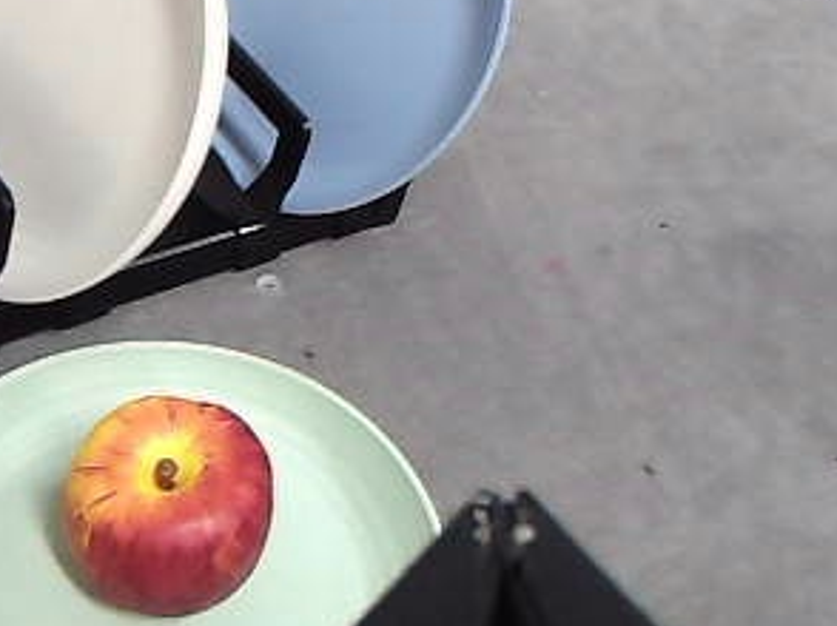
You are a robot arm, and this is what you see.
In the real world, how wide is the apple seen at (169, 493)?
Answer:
That'd be about 7 cm.
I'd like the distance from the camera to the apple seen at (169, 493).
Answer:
Estimated at 44 cm.
